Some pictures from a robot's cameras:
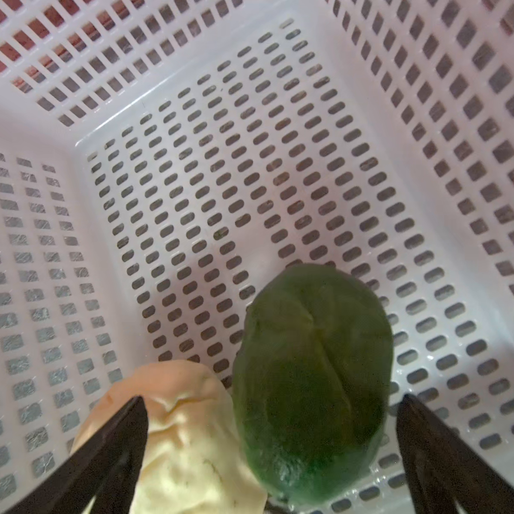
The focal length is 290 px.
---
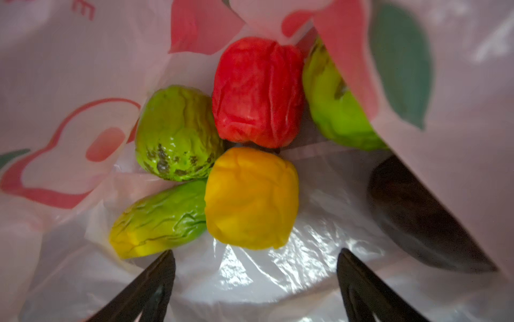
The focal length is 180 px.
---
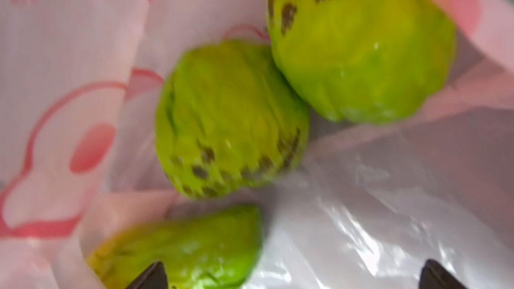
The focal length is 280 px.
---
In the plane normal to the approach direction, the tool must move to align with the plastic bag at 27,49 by 24.1 cm left and 2.5 cm up.
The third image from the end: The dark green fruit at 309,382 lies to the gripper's right.
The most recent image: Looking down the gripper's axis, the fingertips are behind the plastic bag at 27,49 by 19.8 cm.
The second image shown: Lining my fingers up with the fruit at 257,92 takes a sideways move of 0.3 cm right.
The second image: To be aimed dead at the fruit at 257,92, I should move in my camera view up.
